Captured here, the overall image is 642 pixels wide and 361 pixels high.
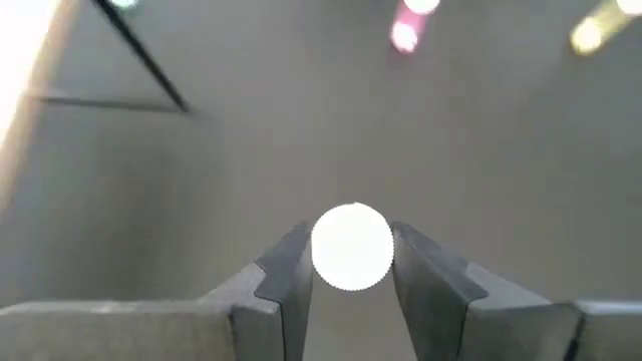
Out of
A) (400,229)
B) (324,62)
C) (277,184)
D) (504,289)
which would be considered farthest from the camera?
(324,62)

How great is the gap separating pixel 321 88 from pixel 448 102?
0.399 feet

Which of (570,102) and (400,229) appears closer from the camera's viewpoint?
(400,229)

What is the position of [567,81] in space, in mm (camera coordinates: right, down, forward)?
(237, -100, 312)

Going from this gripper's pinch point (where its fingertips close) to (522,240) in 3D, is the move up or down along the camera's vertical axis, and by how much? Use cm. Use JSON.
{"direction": "down", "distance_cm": 2.9}

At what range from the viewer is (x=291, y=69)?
317 mm

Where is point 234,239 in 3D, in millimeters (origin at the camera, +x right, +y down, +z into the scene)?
(-76, 47, 275)

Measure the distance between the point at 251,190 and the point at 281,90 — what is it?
0.331ft

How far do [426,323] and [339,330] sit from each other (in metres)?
0.20

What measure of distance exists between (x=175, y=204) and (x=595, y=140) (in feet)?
1.26

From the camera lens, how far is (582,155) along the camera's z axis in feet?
0.96

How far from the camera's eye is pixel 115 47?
324 mm

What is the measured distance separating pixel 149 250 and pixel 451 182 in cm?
26.7

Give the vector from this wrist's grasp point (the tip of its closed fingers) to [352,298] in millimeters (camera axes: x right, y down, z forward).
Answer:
(13, 73, 152)

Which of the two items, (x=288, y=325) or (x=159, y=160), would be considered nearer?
(x=288, y=325)

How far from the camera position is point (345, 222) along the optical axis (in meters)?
0.10

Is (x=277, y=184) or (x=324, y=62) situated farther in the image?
(x=324, y=62)

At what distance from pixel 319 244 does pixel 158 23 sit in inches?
13.34

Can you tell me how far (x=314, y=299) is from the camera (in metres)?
0.26

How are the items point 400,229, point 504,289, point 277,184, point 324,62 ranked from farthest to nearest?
point 324,62
point 277,184
point 400,229
point 504,289

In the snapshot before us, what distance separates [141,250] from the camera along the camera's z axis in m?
0.27

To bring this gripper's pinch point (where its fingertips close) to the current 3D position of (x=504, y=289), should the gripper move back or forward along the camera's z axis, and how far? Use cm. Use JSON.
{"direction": "back", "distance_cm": 4.7}

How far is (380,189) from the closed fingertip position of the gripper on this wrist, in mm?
181

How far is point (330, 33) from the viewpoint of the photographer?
1.075ft

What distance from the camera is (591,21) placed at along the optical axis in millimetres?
315

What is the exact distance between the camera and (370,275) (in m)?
0.10

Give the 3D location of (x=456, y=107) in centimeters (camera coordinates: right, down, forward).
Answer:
(12.6, -7.2, 30.6)
